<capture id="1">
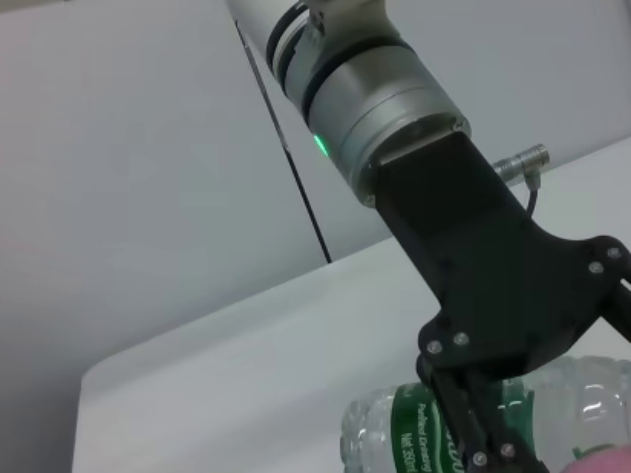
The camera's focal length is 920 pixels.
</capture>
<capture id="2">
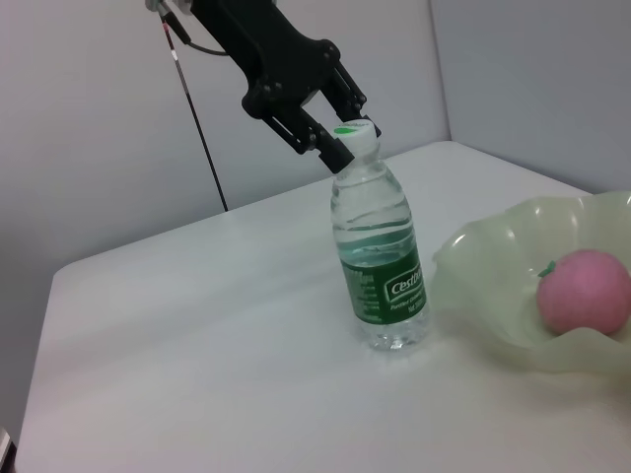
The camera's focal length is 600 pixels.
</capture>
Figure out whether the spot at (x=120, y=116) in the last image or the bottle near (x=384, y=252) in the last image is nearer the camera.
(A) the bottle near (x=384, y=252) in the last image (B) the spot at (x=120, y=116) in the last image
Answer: (A)
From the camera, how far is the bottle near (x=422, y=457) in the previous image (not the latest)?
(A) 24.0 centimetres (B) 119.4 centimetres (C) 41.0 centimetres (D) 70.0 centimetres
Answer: (C)
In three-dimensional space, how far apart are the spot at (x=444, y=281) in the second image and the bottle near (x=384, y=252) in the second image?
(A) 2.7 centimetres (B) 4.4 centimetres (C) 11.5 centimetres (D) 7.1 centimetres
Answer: (D)
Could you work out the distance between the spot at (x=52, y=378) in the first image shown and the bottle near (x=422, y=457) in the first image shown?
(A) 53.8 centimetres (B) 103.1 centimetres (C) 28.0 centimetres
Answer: (A)
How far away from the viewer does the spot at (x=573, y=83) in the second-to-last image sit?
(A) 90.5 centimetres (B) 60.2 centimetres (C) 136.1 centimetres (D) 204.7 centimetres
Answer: (A)
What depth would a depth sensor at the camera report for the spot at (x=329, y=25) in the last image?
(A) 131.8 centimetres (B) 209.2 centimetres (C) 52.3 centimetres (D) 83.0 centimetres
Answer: (D)
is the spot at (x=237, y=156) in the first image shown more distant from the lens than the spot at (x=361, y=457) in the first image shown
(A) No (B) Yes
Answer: (B)
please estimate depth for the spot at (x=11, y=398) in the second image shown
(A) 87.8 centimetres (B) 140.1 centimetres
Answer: (A)
